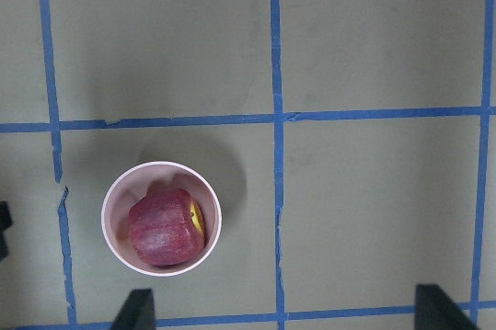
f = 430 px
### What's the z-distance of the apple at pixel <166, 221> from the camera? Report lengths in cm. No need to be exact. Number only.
42

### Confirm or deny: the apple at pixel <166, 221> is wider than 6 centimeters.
Yep

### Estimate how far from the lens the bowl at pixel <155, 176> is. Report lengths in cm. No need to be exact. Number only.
47

